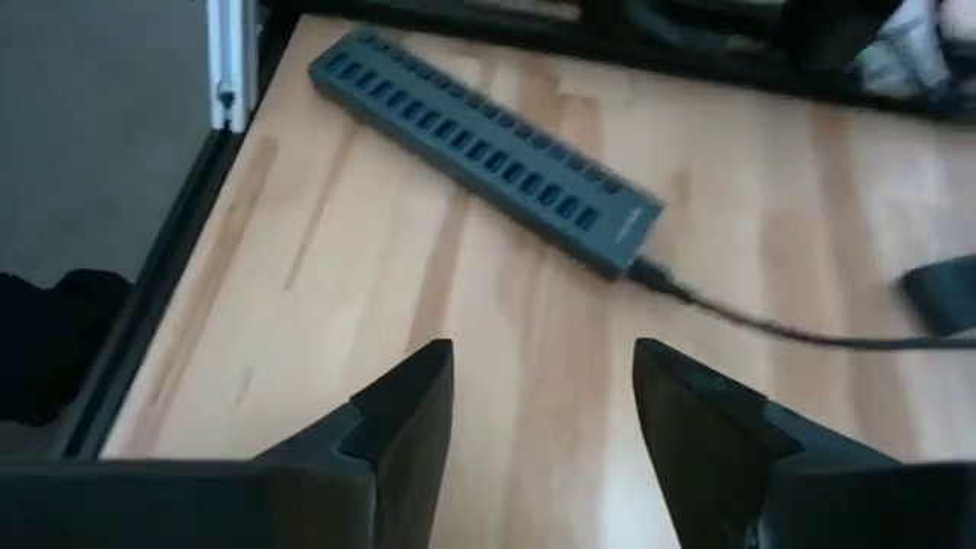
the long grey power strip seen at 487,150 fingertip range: 7.8 inches
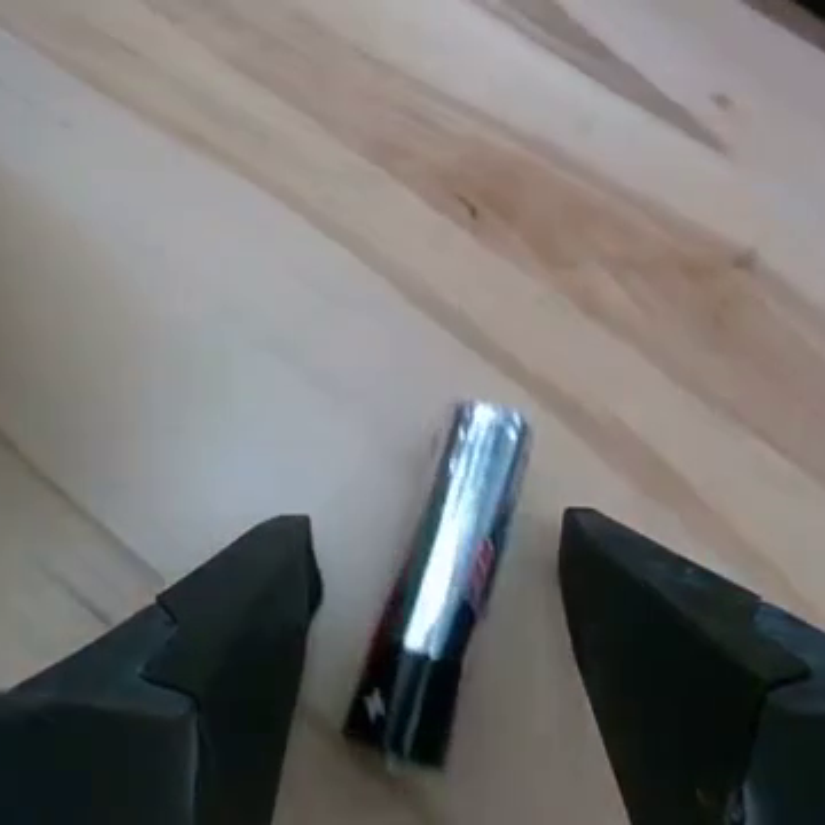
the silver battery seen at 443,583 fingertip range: 0.3 inches
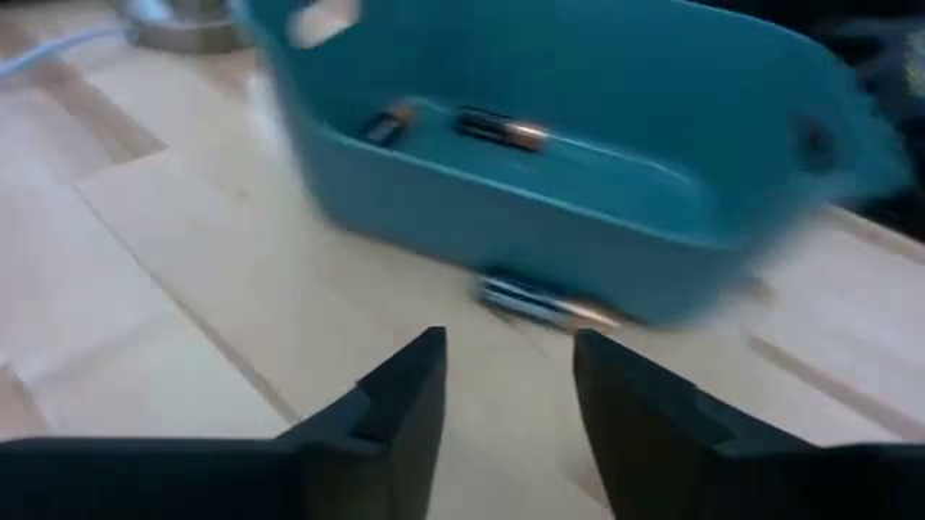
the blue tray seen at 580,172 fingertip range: 6.3 inches
